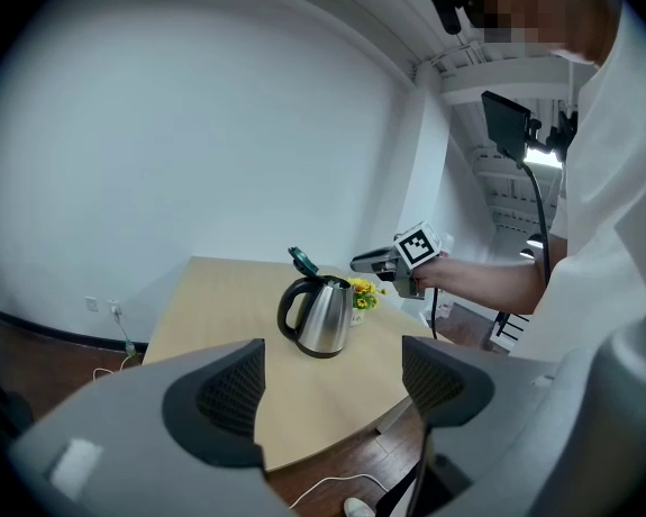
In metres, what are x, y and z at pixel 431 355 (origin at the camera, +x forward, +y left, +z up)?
(0.060, -0.047, -0.043)

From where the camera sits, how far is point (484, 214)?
2915 mm

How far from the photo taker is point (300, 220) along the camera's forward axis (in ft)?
3.718

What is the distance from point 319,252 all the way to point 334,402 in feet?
3.436

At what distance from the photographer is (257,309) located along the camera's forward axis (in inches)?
22.96

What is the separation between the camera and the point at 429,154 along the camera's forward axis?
117.6 centimetres

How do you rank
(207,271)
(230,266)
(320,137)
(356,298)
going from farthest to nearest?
(320,137)
(230,266)
(207,271)
(356,298)

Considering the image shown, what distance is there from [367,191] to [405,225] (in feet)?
1.355

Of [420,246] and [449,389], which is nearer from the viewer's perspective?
[449,389]

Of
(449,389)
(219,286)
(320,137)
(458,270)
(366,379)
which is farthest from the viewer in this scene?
(320,137)

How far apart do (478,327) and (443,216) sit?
2.266 m

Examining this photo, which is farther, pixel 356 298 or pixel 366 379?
pixel 356 298

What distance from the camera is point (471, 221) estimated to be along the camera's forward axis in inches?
102.46

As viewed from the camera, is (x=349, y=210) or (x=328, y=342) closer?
(x=328, y=342)

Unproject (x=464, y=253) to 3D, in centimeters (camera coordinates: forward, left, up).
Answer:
(281.8, -288.5, 9.7)

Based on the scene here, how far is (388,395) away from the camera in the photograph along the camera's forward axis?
331 millimetres

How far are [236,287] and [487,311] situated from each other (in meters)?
5.001

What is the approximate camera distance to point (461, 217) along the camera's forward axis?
7.632 ft

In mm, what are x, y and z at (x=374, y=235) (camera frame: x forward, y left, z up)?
(1440, -454, 204)

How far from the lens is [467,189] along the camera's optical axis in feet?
7.285

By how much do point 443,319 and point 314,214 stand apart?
286.4 centimetres

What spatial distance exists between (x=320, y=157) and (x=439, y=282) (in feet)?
3.517

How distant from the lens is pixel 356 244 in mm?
1435
